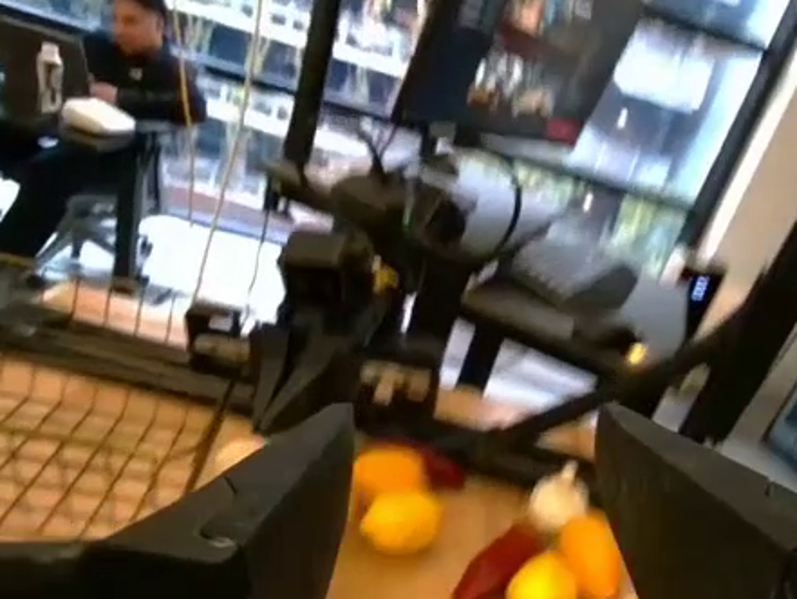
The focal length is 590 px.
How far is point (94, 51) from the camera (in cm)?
184.9
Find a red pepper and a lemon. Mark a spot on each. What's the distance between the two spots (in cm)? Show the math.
Red pepper: at (515, 545), depth ≈ 47.7 cm
Lemon: at (403, 516), depth ≈ 46.4 cm
Difference across the image ≈ 9.5 cm
Depth difference = 47.7 − 46.4 = 1.3 cm
Total distance = √(difference across the image² + depth difference²) = √(9.5² + 1.3²) = 9.6 cm
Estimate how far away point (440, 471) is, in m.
0.538
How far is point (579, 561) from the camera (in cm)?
46.9
